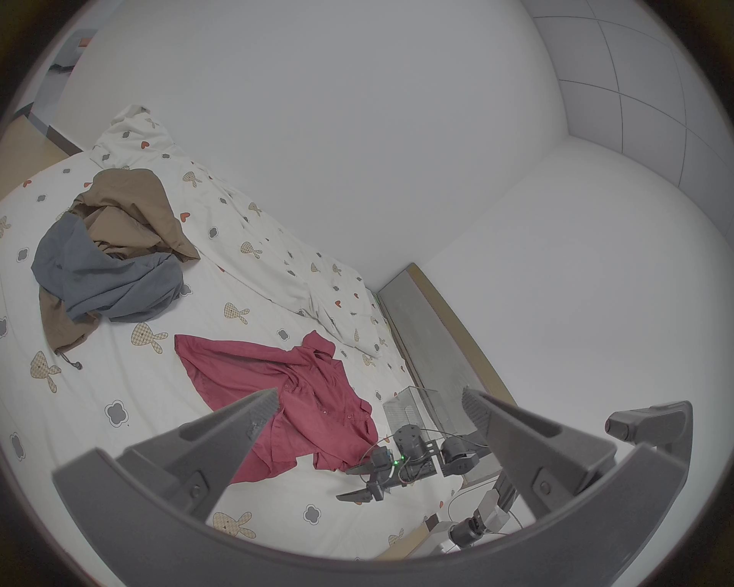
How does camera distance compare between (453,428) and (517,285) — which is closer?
(453,428)

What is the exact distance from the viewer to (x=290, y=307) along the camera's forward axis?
2.424 ft

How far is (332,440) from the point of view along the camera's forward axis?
0.420m

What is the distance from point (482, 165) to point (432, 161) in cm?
43.9

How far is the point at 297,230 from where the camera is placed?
110.7 cm

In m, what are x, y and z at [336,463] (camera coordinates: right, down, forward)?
(-0.075, 0.422, 0.400)

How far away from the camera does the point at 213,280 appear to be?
20.93 inches

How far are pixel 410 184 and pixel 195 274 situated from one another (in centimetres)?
120.5

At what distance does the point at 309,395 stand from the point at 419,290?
3.706 ft

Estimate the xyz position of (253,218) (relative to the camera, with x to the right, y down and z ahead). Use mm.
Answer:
(-544, -363, 839)

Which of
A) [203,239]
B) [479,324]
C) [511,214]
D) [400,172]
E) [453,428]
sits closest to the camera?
[203,239]

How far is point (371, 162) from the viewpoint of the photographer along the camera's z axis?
0.984m

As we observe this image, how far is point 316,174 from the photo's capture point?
944 millimetres

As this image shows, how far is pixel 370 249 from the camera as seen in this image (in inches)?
54.59

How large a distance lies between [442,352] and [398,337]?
348mm

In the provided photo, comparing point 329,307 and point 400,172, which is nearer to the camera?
point 329,307

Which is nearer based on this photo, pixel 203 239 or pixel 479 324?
pixel 203 239

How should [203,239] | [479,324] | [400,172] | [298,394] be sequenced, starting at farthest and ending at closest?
1. [479,324]
2. [400,172]
3. [203,239]
4. [298,394]

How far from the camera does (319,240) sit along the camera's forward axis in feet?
3.946

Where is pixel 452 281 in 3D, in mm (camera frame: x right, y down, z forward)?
(650, -96, 1434)

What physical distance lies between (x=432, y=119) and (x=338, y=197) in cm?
72.8

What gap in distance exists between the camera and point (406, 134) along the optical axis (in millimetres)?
915

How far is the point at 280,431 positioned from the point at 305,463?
0.105 metres
